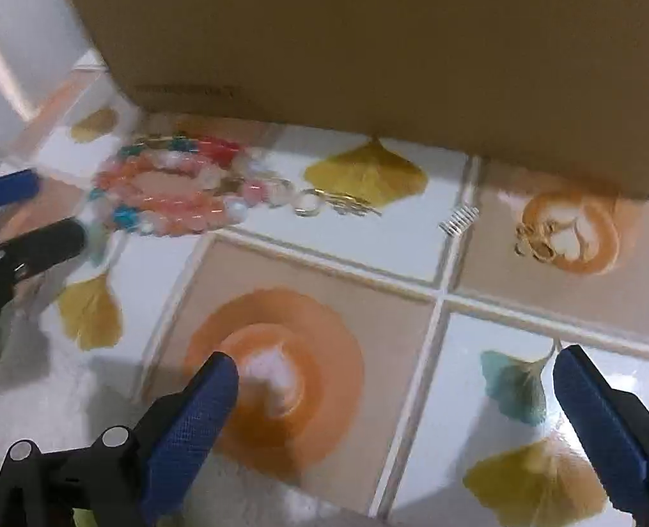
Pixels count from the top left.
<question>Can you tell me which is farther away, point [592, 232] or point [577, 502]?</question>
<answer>Point [592, 232]</answer>
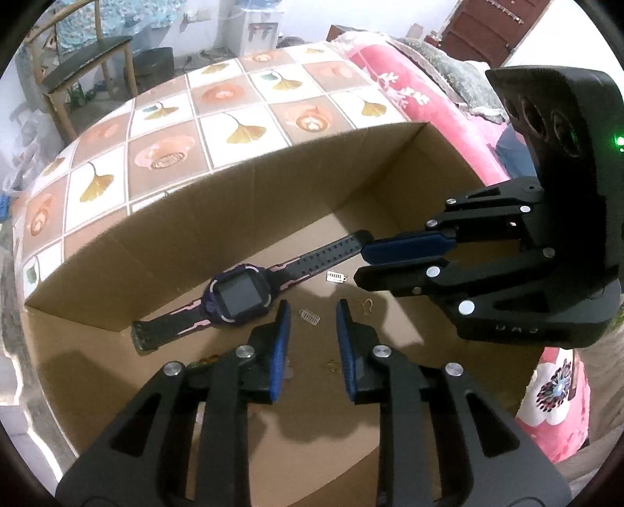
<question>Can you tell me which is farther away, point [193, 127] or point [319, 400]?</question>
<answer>Point [193, 127]</answer>
